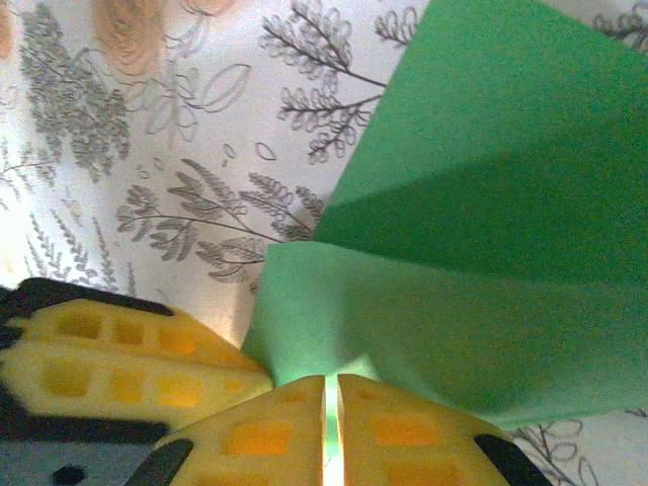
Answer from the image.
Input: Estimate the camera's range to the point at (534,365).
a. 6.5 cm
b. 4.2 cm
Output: a. 6.5 cm
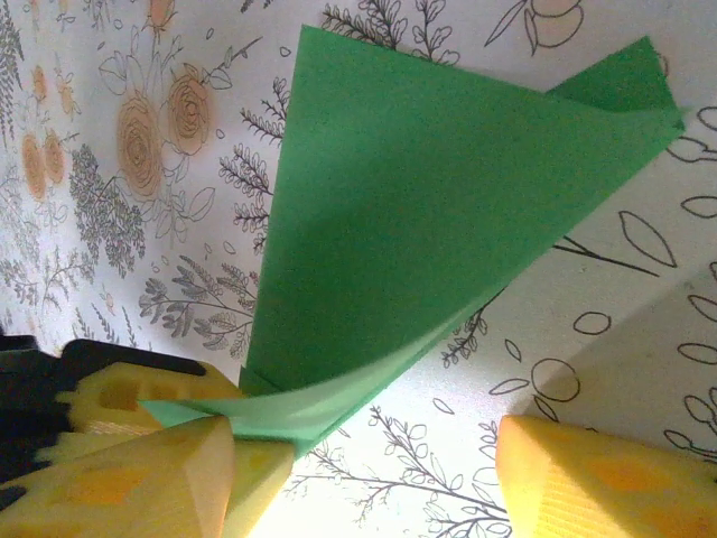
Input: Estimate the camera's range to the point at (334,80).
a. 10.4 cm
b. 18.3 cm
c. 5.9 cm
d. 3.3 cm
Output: a. 10.4 cm
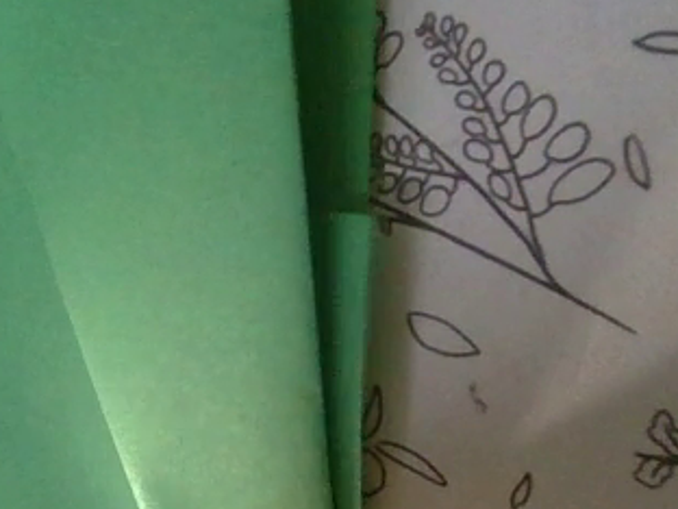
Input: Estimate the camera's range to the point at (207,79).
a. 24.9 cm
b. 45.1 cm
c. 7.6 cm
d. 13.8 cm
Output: c. 7.6 cm
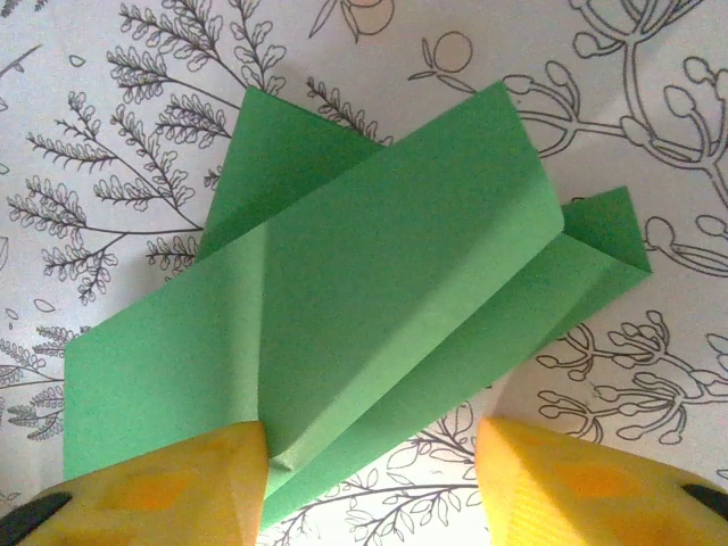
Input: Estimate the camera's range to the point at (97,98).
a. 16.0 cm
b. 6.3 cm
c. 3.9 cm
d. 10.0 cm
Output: d. 10.0 cm
